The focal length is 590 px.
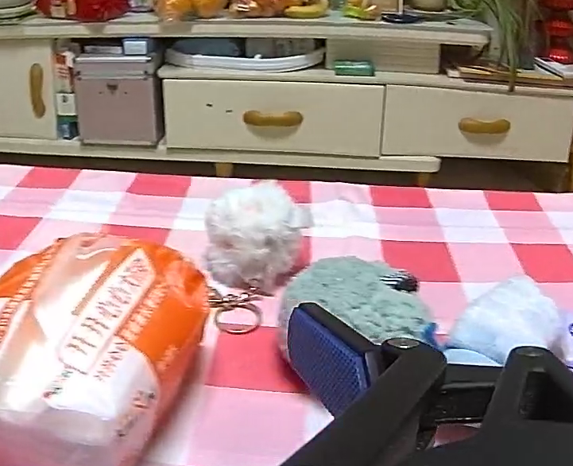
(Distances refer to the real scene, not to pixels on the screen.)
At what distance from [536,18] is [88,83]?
1198 millimetres

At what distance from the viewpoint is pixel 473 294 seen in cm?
38.4

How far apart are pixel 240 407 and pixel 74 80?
124.8 cm

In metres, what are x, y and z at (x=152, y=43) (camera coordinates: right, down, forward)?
(-0.309, -0.450, 1.335)

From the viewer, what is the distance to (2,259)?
0.388 metres

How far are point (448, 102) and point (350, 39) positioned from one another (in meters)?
0.273

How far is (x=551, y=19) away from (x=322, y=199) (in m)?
1.287

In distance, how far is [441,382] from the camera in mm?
92

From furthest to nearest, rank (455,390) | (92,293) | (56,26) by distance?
(56,26), (92,293), (455,390)

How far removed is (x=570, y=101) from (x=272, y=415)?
1.328m

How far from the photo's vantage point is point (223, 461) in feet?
0.844

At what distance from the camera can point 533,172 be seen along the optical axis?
4.810 ft

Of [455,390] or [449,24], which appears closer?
[455,390]

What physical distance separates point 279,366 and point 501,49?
125.0cm

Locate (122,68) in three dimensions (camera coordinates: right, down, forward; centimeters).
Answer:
(-37.8, -38.6, 132.0)

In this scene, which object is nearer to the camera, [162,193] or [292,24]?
[162,193]

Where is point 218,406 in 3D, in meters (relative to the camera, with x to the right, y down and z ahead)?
(-0.031, 0.087, 0.288)

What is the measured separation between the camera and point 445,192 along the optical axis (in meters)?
0.516

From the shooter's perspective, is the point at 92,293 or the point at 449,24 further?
the point at 449,24

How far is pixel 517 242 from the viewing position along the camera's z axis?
44.5cm

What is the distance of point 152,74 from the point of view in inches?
52.31

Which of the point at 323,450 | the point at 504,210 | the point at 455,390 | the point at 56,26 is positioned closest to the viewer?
the point at 323,450

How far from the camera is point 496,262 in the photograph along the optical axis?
0.418m
